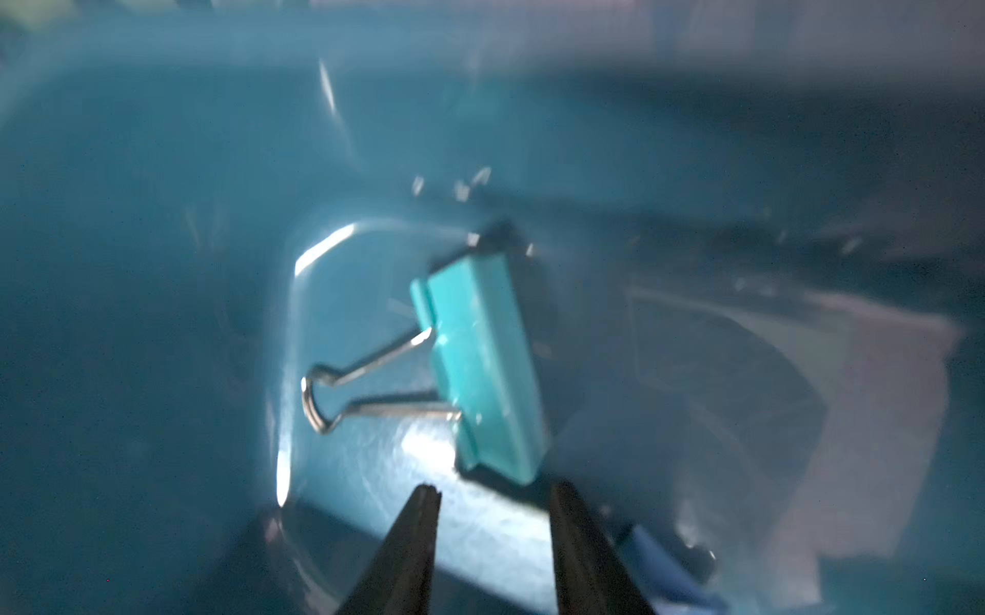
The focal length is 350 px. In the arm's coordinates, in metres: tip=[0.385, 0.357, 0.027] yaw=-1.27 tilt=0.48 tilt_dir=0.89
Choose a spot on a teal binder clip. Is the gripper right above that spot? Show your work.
Teal binder clip: at (467, 308)
Going straight down, the gripper lands at: (499, 484)
Offset right in the picture ≈ -0.004 m
Offset up in the picture ≈ 0.051 m
Picture right, in the arm's axes = (cos(yaw), sin(yaw)) = (cos(-1.27), sin(-1.27)) = (0.296, -0.955)
Picture up, in the arm's axes = (-sin(yaw), cos(yaw)) = (0.955, 0.296)
Move = offset right × picture right + offset up × picture up = -0.004 × (0.296, -0.955) + 0.051 × (0.955, 0.296) = (0.048, 0.019) m
Goal = tip + move = (0.385, 0.357) + (0.048, 0.019) = (0.433, 0.376) m
Length of the move = √(0.048² + 0.019²) = 0.052 m
Lined up (within 0.02 m)? 0.052 ≥ 0.02, so no
